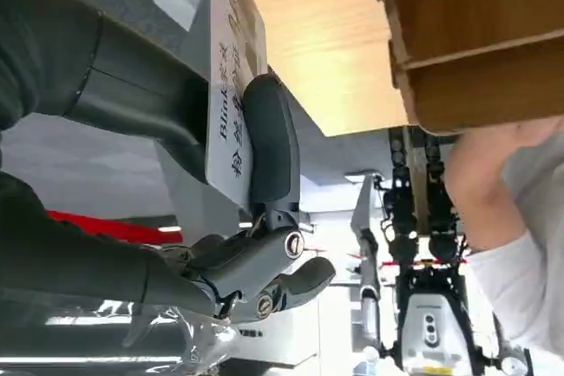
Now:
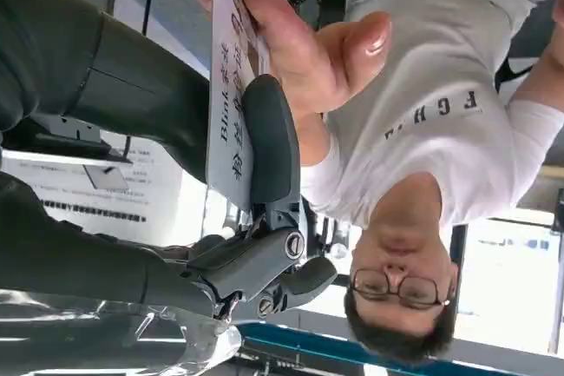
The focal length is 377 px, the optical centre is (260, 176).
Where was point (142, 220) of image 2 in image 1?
[258, 334]
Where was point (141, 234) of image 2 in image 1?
[258, 350]
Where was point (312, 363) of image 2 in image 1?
out of view
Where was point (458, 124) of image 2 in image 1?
out of view
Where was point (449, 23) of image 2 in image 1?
out of view
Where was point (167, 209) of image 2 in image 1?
[282, 321]
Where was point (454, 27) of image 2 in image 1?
out of view
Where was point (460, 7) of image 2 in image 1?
out of view
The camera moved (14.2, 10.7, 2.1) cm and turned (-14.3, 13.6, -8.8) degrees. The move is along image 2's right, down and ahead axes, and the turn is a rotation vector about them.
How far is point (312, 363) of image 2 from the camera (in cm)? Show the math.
Match in image 1: out of view, so can't triangulate
Estimated depth ≈ 378.4 cm
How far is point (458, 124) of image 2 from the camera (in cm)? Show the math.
Match in image 1: out of view, so can't triangulate
Estimated depth ≈ 71.0 cm
